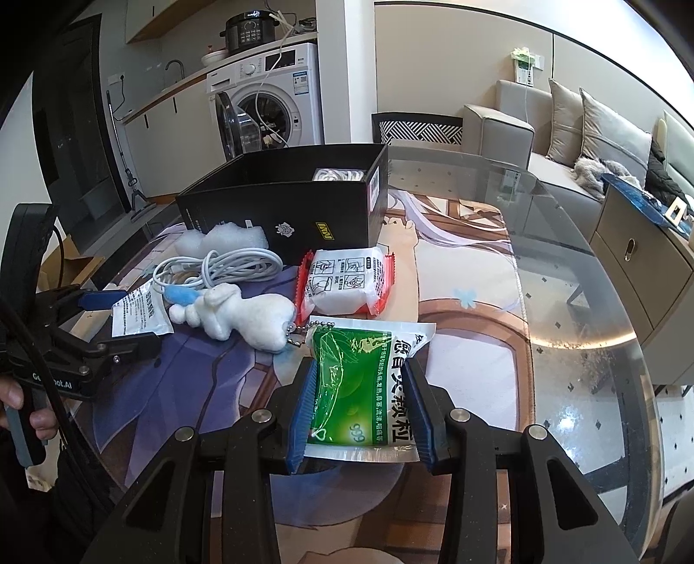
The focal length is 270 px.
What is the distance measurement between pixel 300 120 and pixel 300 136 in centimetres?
7.8

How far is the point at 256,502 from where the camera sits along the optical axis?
0.044m

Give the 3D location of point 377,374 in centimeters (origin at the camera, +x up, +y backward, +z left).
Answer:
(-3.2, -11.2, -0.7)

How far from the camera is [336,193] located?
16.5cm

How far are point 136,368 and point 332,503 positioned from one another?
173mm

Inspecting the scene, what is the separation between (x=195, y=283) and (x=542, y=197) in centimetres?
48.2

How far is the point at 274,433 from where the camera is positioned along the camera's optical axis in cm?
7.1

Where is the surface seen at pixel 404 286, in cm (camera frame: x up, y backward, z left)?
(1.0, -19.5, -3.3)

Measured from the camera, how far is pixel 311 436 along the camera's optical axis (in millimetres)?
98

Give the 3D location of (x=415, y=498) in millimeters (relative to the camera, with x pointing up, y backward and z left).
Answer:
(-92, -97, -26)

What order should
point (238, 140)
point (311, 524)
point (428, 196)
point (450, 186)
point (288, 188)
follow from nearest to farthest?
point (311, 524) < point (288, 188) < point (428, 196) < point (450, 186) < point (238, 140)

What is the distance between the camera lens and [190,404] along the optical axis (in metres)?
0.132

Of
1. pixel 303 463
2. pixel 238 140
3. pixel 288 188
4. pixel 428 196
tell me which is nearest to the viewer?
pixel 303 463

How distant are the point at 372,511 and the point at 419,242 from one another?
212 millimetres

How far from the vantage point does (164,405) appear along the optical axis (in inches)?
5.07

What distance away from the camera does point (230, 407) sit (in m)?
0.132

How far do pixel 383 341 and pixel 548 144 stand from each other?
1.606 meters

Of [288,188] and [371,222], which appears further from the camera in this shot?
[371,222]

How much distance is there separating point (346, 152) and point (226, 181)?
137mm

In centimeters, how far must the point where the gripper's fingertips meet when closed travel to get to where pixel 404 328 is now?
3.2

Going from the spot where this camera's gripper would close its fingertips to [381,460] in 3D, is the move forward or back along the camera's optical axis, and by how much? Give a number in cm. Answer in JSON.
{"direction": "back", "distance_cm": 3.5}

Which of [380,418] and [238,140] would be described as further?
[238,140]

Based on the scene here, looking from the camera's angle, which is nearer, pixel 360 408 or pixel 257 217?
pixel 360 408

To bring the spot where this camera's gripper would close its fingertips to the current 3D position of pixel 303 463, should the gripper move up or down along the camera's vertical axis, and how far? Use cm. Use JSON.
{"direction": "down", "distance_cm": 4.3}

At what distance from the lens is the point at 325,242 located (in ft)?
0.641

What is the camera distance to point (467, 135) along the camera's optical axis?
0.985m

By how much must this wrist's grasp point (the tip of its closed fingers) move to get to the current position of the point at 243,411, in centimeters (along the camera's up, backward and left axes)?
(-2.6, -0.2, 6.7)
